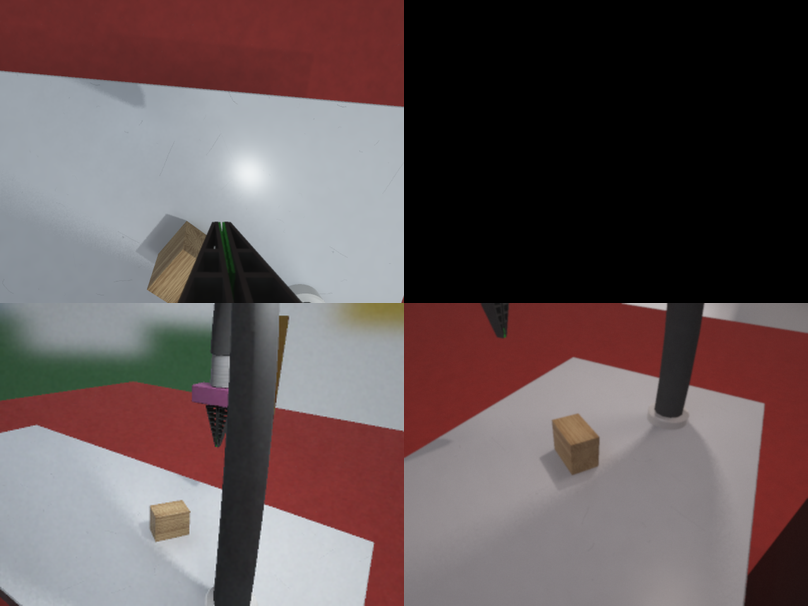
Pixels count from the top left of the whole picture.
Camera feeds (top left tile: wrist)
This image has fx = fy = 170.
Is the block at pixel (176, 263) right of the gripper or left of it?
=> left
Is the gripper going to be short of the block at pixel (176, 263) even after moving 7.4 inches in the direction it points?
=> no
